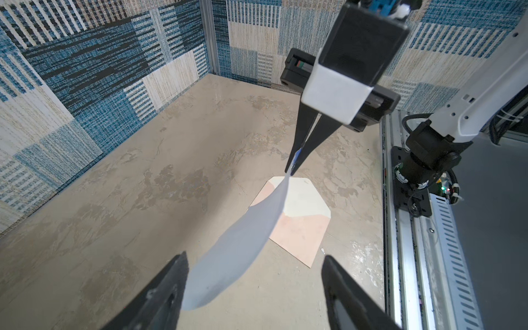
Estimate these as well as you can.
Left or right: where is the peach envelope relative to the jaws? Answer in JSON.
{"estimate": "right"}
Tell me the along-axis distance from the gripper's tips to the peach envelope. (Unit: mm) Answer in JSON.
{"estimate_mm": 219}
